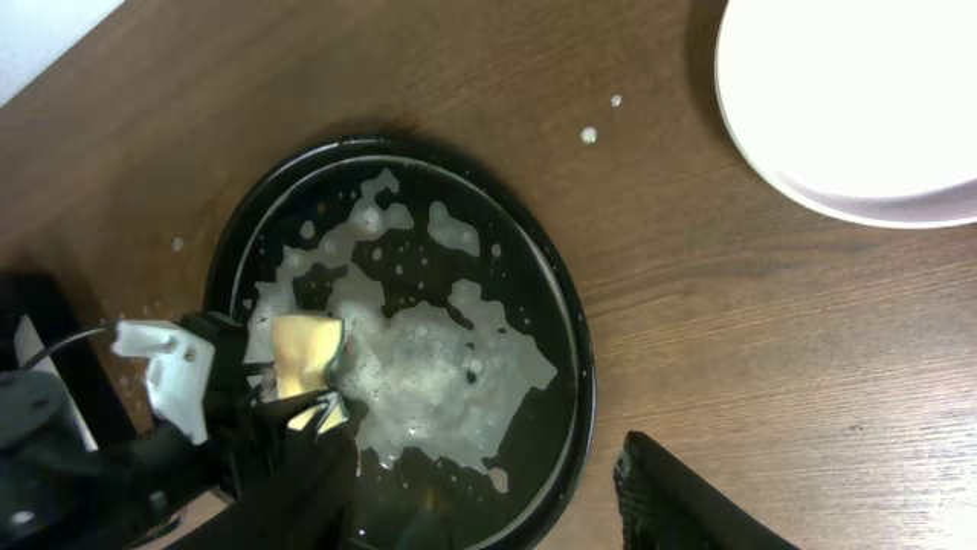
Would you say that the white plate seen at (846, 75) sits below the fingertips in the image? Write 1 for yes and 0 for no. 0
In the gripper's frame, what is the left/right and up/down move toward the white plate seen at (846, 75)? Right 19.9 centimeters and up 5.8 centimeters
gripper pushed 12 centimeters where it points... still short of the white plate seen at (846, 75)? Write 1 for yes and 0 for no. 1
